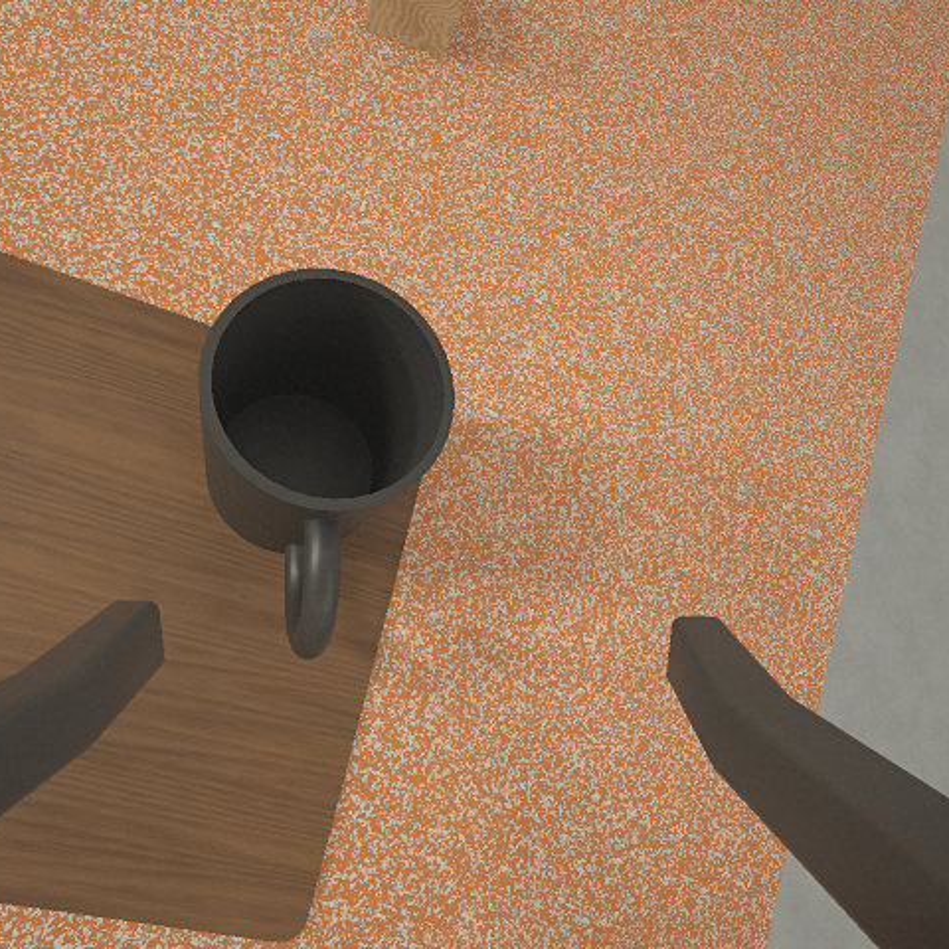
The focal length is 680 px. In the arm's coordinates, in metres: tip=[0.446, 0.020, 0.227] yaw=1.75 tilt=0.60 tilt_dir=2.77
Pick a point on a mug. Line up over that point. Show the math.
Mug: at (319, 424)
Going straight down, the gripper lands at: (313, 638)
Offset right in the image ~ -0.005 m
Offset up in the image ~ 0.081 m
Image right, in the arm's axes = (cos(yaw), sin(yaw)) = (cos(1.75), sin(1.75)) = (-0.178, 0.984)
Image up, in the arm's axes = (-sin(yaw), cos(yaw)) = (-0.984, -0.178)
Move = offset right * image right + offset up * image up = -0.005 * (-0.178, 0.984) + 0.081 * (-0.984, -0.178) = (-0.079, -0.019) m
New position = tip + move = (0.446, 0.020) + (-0.079, -0.019) = (0.367, 0.001) m
Distance to move = sqrt((-0.079)**2 + (-0.019)**2) = 0.081 m
Lined up before moving (within 0.02 m)? 0.081 >= 0.02, so no
